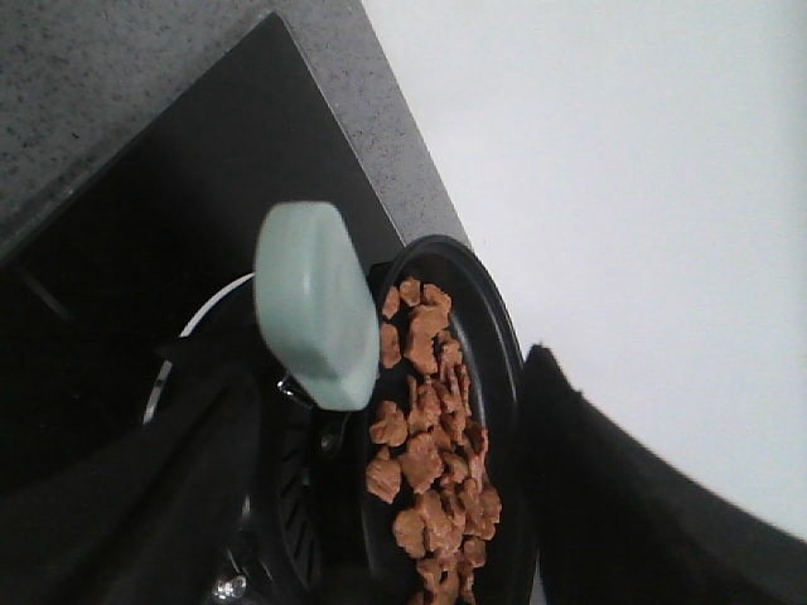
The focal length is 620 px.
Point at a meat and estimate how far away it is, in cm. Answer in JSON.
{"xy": [391, 345], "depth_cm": 23.7}
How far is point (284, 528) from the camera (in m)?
0.217
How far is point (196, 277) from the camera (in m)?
0.241
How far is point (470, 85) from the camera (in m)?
0.422
